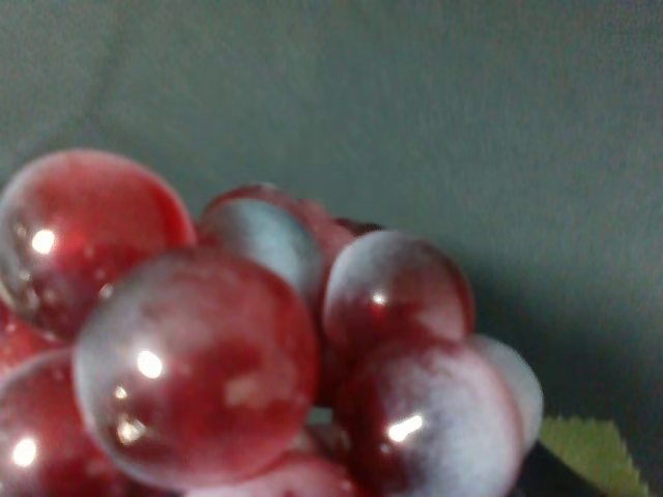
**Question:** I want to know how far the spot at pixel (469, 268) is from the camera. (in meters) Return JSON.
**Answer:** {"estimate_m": 0.241}

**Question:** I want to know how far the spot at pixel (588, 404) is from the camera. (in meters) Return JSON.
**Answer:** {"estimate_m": 0.241}

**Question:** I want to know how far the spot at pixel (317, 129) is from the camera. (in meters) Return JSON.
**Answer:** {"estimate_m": 0.244}

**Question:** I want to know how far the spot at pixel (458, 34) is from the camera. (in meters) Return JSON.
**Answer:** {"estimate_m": 0.235}

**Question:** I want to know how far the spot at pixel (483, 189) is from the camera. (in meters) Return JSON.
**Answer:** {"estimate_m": 0.239}

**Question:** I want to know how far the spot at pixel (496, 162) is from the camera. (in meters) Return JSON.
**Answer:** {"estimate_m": 0.238}

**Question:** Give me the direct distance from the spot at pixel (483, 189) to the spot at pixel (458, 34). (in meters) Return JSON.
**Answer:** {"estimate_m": 0.059}

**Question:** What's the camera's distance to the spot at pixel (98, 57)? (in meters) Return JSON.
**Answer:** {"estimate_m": 0.228}

